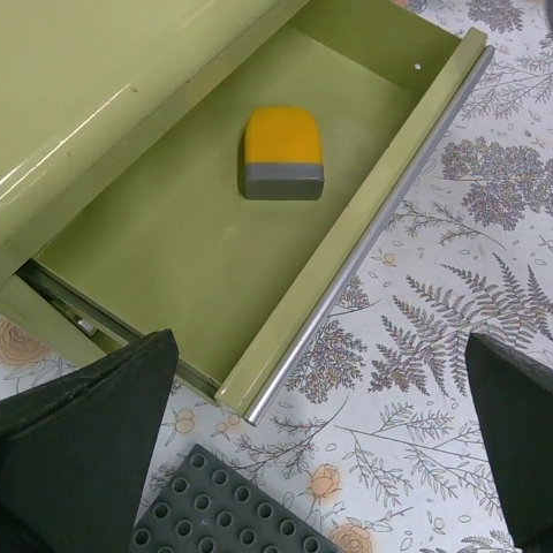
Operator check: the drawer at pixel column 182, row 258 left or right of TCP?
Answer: left
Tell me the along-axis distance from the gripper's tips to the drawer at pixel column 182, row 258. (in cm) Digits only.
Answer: 10
